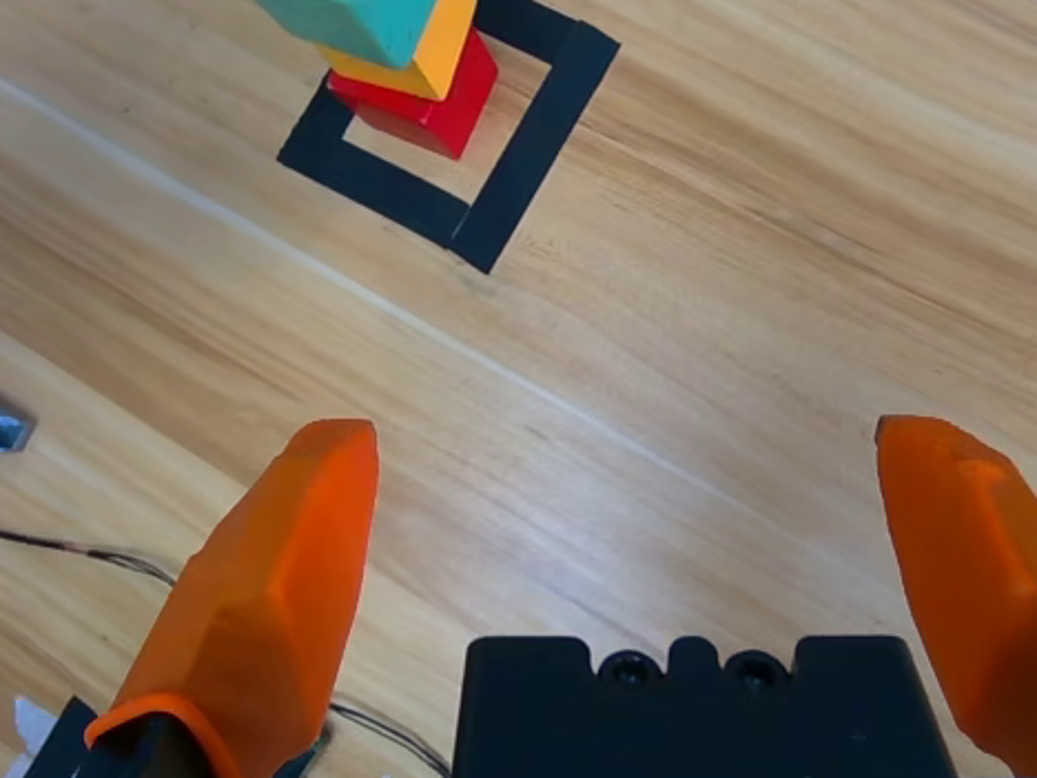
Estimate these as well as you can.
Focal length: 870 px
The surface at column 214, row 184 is 0 inches above the table.
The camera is 13 inches above the table.
